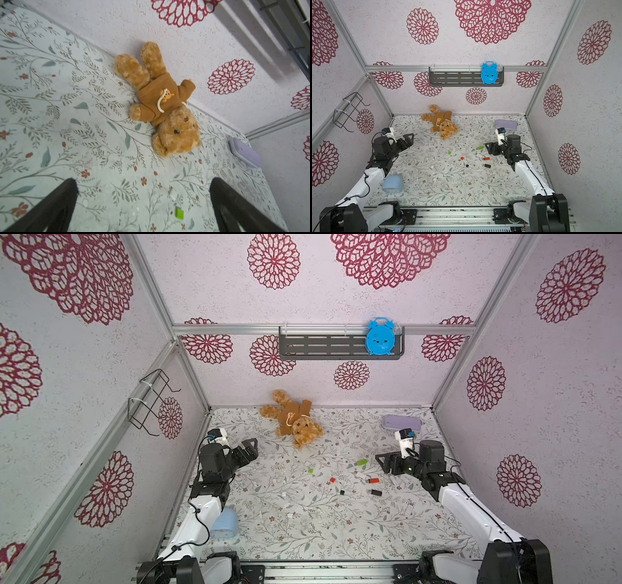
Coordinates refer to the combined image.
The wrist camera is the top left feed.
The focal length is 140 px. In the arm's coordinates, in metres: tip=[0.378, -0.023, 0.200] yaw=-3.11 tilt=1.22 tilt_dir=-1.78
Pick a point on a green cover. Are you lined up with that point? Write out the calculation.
Green cover: at (179, 213)
Where the gripper would land if it went straight down: (78, 209)
Offset right in the picture ≈ 0.217 m
Offset up in the picture ≈ 0.002 m
Picture right, in the arm's axes = (cos(yaw), sin(yaw)) = (cos(-3.11), sin(-3.11)) = (-1.000, -0.032)
Picture up, in the arm's axes = (-sin(yaw), cos(yaw)) = (0.032, -1.000)
Move = offset right × picture right + offset up × picture up = 0.217 × (-1.000, -0.032) + 0.002 × (0.032, -1.000) = (-0.217, -0.009) m
Target = tip + move = (0.378, -0.023) + (-0.217, -0.009) = (0.161, -0.032) m
Length of the move = √((-0.217)² + (-0.009)²) = 0.217 m
Lined up (within 0.02 m)? 0.217 ≥ 0.02, so no
